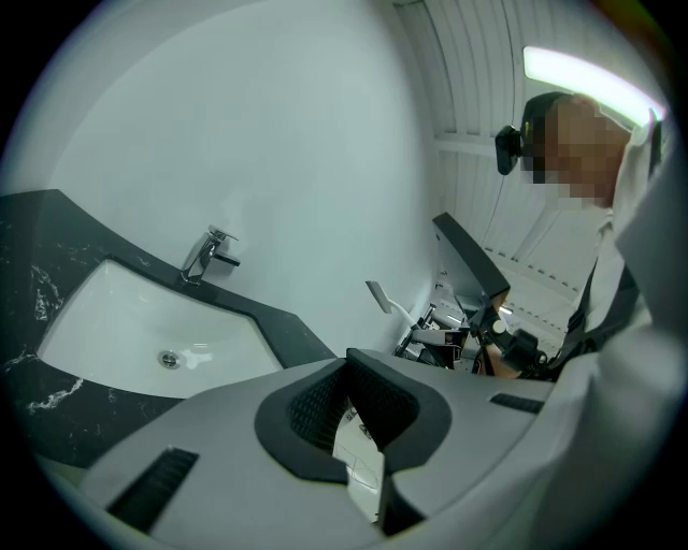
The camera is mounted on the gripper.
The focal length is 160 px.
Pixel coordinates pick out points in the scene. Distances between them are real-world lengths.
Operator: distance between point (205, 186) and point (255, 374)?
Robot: Roughly 49.2cm.
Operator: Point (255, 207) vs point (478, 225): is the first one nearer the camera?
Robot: yes
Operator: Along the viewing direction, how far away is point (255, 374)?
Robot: Its depth is about 26.5cm.
